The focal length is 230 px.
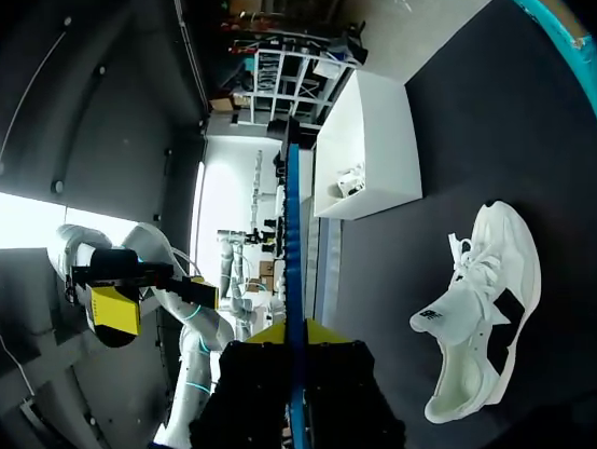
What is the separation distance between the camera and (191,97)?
3624 mm

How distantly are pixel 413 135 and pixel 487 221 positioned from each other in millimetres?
298

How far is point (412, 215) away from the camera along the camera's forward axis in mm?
455

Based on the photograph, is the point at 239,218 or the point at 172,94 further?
the point at 239,218

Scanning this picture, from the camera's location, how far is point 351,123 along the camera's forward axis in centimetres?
61.2

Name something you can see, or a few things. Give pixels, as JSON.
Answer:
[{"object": "insole", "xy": [292, 263]}]

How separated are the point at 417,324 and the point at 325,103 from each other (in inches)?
166.63

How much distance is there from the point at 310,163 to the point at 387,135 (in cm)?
113.1

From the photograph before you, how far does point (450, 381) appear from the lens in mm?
197

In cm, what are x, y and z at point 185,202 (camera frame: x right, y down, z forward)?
(-242.6, -50.1, 445.3)

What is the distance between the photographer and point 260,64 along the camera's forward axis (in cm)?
276.0

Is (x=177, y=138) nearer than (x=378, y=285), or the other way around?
(x=378, y=285)

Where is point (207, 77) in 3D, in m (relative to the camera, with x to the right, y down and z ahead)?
(-1.875, -3.093, 3.714)

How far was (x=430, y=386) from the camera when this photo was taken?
293 millimetres

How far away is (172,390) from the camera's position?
382.3cm

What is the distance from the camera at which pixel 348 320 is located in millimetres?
734

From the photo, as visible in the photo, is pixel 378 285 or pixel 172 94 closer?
pixel 378 285

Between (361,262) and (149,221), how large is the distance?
14.827 feet
